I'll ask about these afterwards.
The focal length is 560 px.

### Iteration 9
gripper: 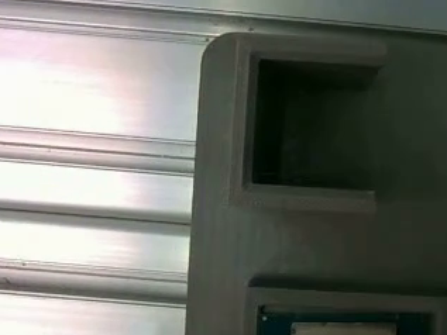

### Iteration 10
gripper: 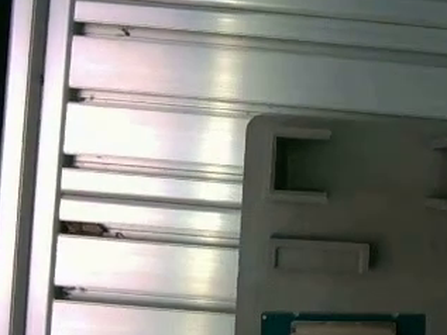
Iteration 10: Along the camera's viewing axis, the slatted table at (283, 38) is 33.1 cm out.

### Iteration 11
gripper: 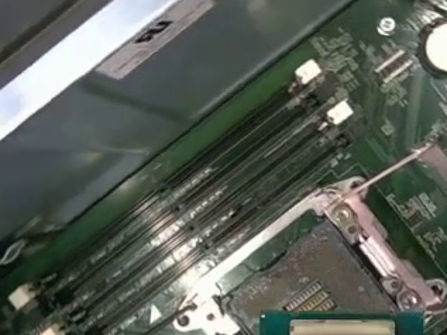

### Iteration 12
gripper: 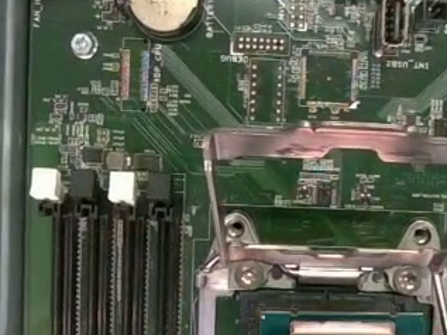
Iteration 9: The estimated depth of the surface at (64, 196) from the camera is 17.6 cm.
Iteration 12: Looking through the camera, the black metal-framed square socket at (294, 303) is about 15.7 cm away.
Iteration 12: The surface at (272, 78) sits 16.8 cm from the camera.
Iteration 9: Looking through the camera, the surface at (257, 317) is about 15.1 cm away.
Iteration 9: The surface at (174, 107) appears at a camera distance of 17.0 cm.
